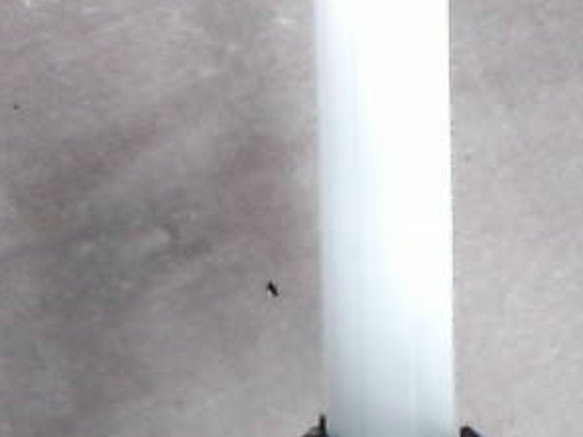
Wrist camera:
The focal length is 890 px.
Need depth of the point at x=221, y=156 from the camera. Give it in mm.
It's 325 millimetres away.

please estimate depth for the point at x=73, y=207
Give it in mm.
316 millimetres from the camera.

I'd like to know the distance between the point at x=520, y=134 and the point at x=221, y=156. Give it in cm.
Estimated: 11.2 centimetres.

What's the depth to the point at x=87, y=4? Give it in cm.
Roughly 34.5 centimetres from the viewpoint.

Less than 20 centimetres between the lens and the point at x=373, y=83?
yep

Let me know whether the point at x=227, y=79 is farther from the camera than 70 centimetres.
nope

